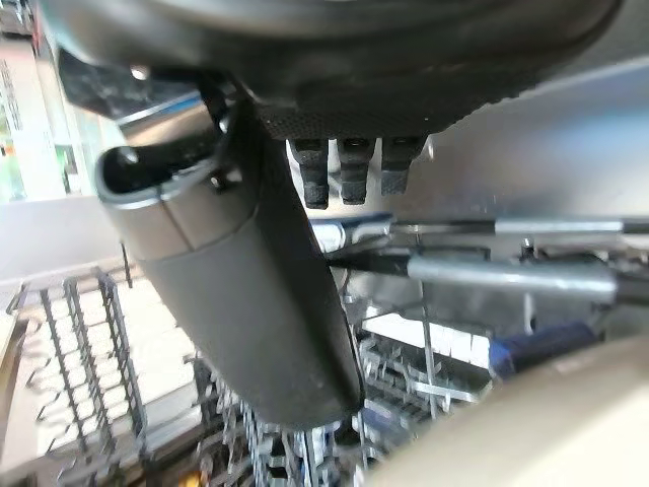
From where the picture was taken, pixel [302, 59] is about 4.9 cm away.
Of pixel [148, 237] and pixel [439, 275], the one nearer the lens is pixel [148, 237].
Pixel [628, 294] lies at roughly 7.0 cm from the camera.
From the lens, pixel [570, 399] is about 6.8 cm away.
Pixel [439, 275] and pixel [148, 237] sit about 7.7 cm from each other.
The photo places pixel [529, 280] at a depth of 7.9 cm.
